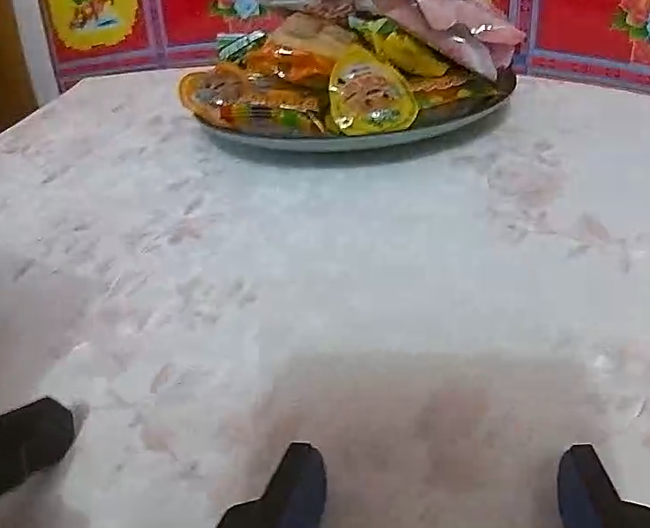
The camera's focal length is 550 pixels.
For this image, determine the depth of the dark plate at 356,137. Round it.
I'd say 22cm.
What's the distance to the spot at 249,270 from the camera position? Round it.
Approximately 19cm.
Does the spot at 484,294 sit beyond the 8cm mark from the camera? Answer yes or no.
Yes
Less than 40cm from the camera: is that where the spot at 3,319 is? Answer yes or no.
Yes
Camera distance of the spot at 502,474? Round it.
Around 12cm.
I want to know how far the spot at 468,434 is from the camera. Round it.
Roughly 13cm.
